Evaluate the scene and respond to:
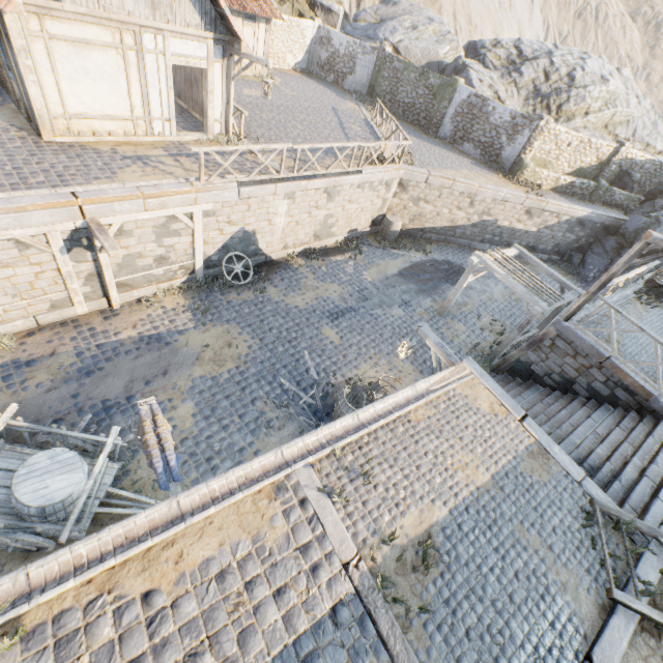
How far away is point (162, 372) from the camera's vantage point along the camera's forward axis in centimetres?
916

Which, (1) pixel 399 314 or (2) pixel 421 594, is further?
(1) pixel 399 314

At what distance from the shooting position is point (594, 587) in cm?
498

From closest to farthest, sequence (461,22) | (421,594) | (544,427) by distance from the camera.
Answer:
1. (421,594)
2. (544,427)
3. (461,22)

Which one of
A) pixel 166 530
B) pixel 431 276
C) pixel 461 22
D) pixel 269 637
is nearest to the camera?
pixel 269 637

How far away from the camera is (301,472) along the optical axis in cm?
500

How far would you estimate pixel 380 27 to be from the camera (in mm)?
24875

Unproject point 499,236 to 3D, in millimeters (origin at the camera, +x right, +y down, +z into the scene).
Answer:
(9974, -5616, 19641)

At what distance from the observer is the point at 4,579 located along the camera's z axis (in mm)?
3422

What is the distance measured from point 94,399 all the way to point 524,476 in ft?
31.7

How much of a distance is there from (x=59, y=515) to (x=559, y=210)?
947 inches

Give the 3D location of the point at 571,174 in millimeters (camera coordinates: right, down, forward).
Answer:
(15124, -9898, 20906)

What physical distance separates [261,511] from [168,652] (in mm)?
1574

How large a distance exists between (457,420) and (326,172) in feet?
34.5

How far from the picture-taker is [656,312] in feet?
40.2

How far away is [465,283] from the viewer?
12.9 metres

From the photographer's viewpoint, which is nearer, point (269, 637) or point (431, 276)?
point (269, 637)

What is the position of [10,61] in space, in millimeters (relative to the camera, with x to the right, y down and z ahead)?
(-8387, -7059, 8672)

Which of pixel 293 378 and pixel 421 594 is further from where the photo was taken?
pixel 293 378

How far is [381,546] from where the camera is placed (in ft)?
15.2

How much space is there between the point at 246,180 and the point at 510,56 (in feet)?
91.1

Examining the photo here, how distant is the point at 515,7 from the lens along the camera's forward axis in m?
59.6

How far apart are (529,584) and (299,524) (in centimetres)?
345
